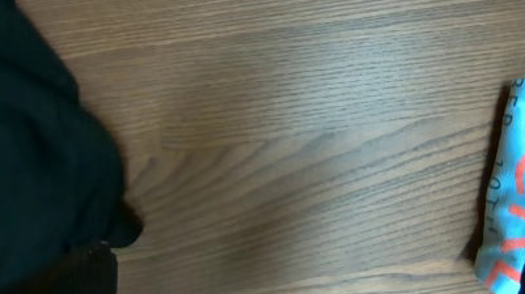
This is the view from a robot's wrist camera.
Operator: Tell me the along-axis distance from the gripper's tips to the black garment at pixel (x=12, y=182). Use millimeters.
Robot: 183 millimeters
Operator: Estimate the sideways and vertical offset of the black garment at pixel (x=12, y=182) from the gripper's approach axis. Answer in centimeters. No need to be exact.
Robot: Left by 23 centimeters; down by 11 centimeters
